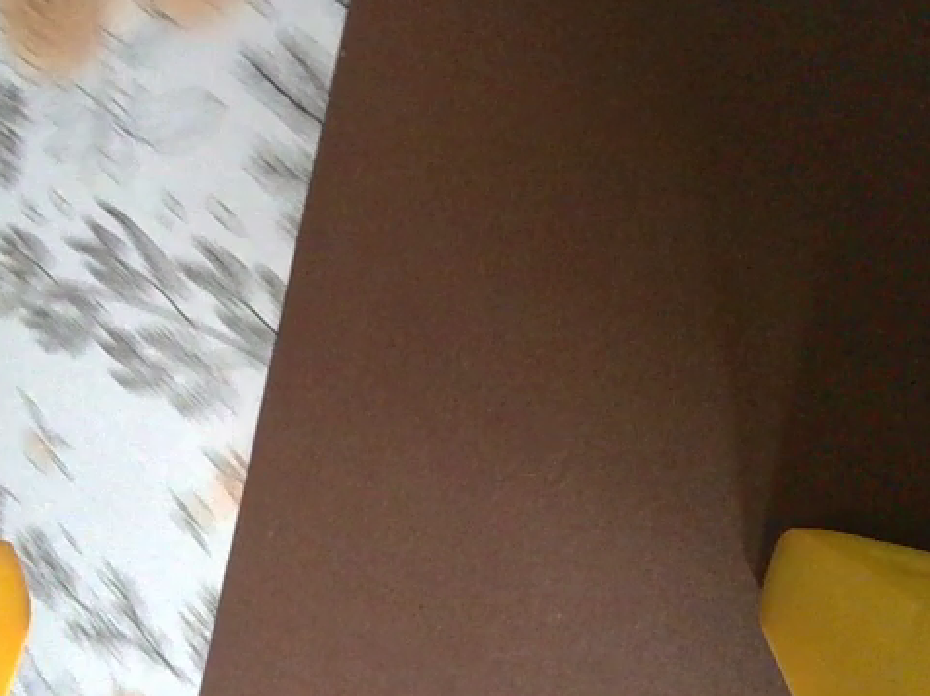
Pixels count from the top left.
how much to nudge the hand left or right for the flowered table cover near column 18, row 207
Should be 3.3 inches to the left.
